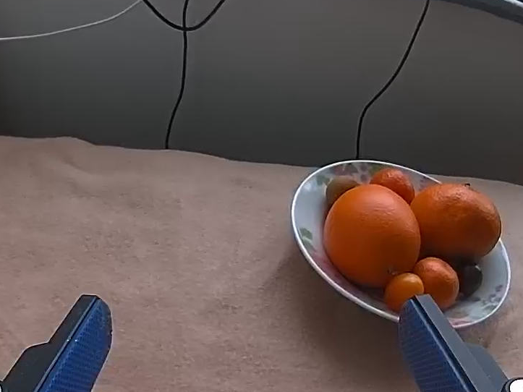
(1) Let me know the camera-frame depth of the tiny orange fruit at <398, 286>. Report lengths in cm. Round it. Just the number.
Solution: 25
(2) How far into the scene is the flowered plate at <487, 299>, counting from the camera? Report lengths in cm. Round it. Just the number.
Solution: 27
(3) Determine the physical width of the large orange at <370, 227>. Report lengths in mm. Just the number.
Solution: 63
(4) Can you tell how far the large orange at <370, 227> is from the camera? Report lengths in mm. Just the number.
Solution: 270
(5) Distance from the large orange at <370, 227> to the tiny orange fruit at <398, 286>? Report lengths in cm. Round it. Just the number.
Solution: 4
